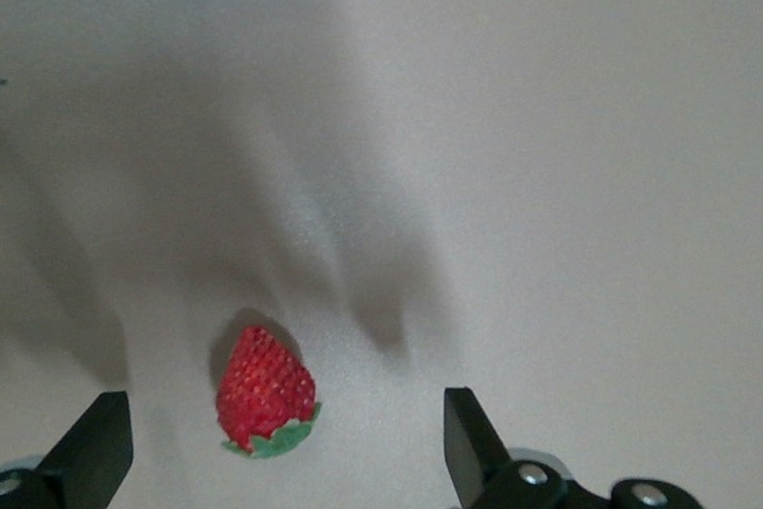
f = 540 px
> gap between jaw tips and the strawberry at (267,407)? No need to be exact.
about 2 centimetres
